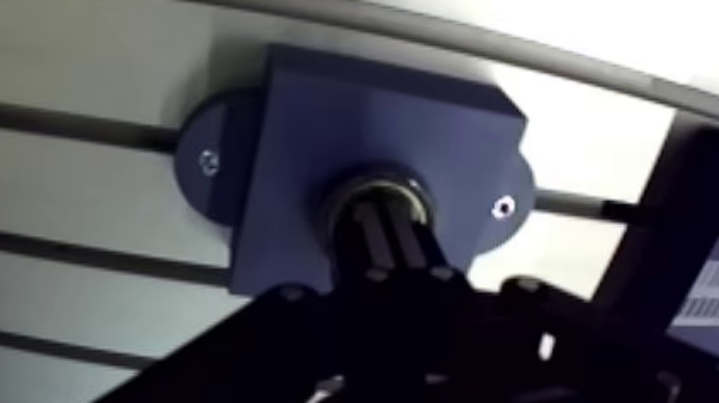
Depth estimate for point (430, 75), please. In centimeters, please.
Maybe 19.4 centimeters.
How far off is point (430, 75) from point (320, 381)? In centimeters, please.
Close to 10.0 centimeters.
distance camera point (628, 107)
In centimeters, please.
Looks like 21.7 centimeters.
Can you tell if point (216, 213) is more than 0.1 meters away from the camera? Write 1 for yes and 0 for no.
1
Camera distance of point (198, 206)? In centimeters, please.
Looks like 19.8 centimeters.
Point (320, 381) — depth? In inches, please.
5.4 inches or so.
